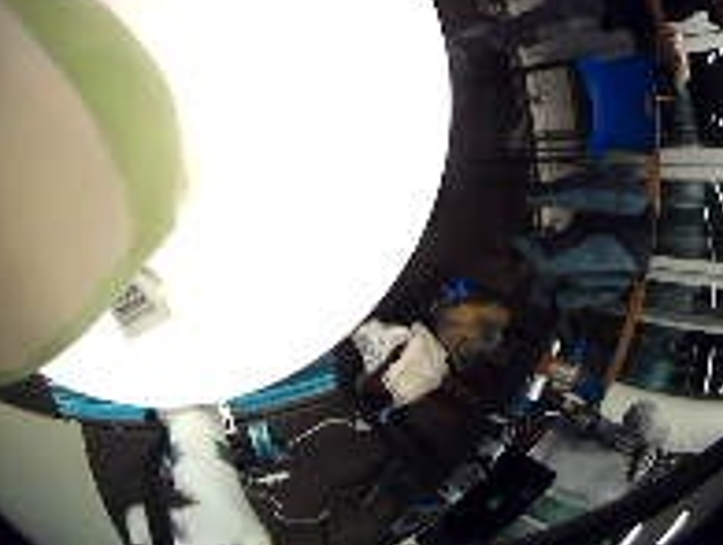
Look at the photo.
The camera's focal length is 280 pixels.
Q1. farther from camera: the spot at pixel (580,246) or the spot at pixel (476,368)?
A1. the spot at pixel (476,368)

Q2. Say the depth of the spot at pixel (539,250). (Unit: metres)
A2. 1.25 m

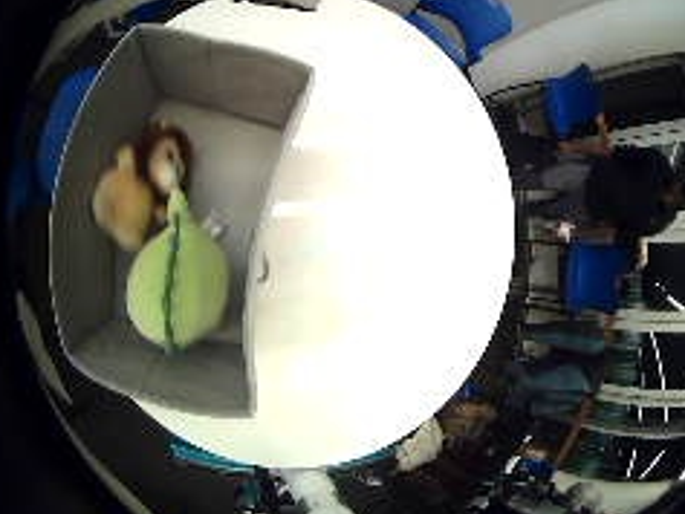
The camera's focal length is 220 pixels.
Q3. farther from camera: the spot at pixel (232,284) or the spot at pixel (391,73)?
A3. the spot at pixel (391,73)

Q4. Say the depth of the spot at pixel (362,102). (Unit: metres)
A4. 0.34 m

